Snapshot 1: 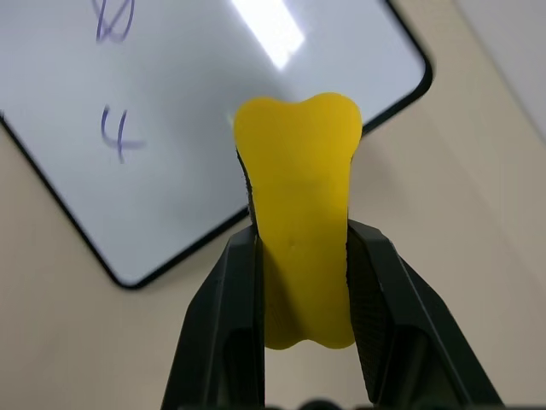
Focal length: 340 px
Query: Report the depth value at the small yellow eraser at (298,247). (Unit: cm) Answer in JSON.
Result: {"answer_cm": 9}
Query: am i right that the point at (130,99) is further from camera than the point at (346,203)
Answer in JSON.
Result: {"answer": true}
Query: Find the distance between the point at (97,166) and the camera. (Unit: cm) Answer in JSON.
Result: {"answer_cm": 17}
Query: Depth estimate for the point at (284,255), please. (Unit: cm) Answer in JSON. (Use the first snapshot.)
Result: {"answer_cm": 9}
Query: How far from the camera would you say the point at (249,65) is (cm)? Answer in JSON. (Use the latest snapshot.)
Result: {"answer_cm": 15}
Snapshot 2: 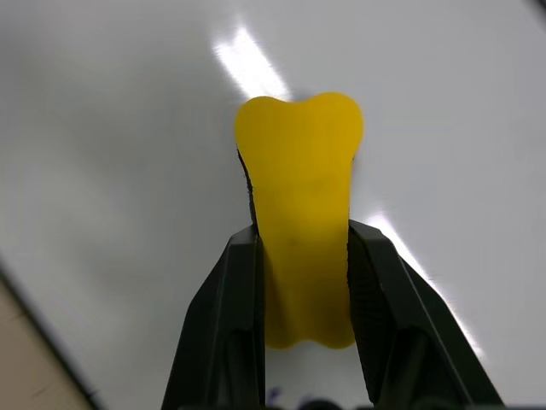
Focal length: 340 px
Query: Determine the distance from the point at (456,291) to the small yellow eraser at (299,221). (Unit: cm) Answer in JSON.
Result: {"answer_cm": 6}
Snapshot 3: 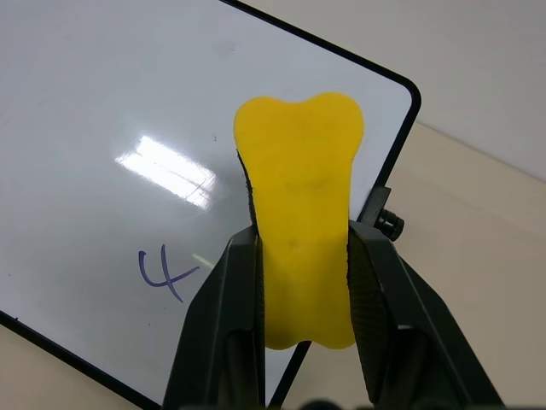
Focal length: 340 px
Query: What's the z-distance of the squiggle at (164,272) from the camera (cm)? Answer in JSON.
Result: {"answer_cm": 16}
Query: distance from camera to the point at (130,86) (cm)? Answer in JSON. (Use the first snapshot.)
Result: {"answer_cm": 16}
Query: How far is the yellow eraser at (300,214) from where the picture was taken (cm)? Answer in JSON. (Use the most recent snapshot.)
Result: {"answer_cm": 9}
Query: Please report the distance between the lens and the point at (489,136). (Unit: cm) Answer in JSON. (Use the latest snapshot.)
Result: {"answer_cm": 18}
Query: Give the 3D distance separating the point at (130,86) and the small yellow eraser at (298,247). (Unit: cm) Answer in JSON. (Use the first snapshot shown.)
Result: {"answer_cm": 13}
